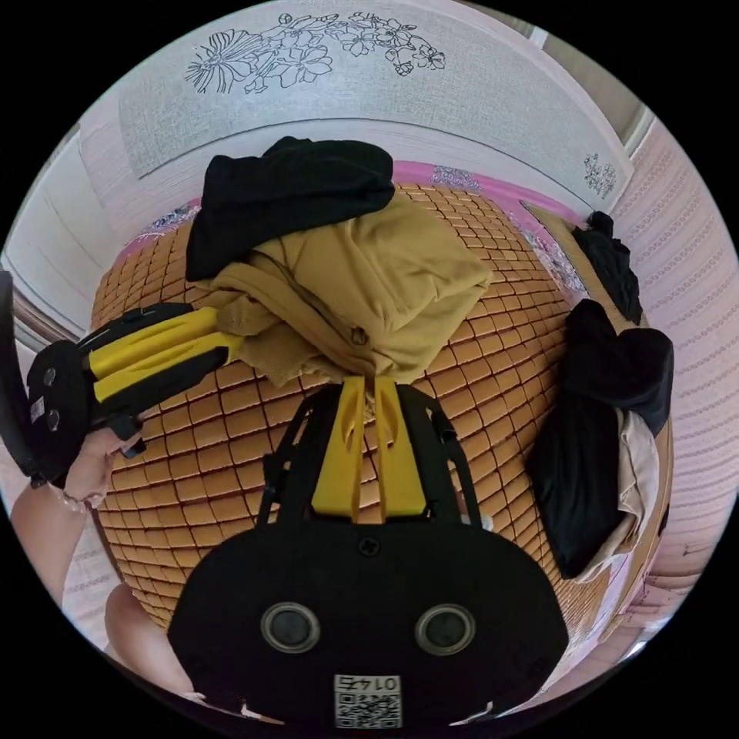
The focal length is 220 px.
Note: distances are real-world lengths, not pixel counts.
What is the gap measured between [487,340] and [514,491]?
179mm

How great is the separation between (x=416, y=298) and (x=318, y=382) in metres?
0.113

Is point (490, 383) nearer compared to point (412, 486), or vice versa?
point (412, 486)

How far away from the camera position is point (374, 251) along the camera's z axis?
165 millimetres

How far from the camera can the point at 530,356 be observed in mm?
240

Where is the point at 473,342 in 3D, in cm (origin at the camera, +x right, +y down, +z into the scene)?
(11.8, -3.9, 22.9)

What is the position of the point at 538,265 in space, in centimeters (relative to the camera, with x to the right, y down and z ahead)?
(32.3, -21.3, 30.5)

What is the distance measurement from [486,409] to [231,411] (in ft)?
0.836

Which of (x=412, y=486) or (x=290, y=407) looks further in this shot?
(x=290, y=407)

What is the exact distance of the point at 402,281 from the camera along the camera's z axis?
6.70 inches

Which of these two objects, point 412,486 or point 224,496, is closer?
point 412,486

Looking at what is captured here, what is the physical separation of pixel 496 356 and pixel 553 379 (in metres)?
0.110

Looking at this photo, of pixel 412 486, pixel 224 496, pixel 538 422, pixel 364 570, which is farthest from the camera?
pixel 538 422

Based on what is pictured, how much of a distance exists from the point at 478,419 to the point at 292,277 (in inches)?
8.70

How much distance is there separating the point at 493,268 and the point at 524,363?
0.506 feet

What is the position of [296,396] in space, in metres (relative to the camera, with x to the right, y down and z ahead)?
(-0.066, 0.018, 0.186)

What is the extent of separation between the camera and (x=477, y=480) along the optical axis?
0.621 ft

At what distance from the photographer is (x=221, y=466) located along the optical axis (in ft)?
0.518

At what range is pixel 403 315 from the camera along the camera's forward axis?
16.7 centimetres

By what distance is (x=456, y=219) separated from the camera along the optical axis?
294 mm

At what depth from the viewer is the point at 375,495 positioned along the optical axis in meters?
0.175

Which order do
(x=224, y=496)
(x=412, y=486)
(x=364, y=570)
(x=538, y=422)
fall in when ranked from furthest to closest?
(x=538, y=422) → (x=224, y=496) → (x=412, y=486) → (x=364, y=570)

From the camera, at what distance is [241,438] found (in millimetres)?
168
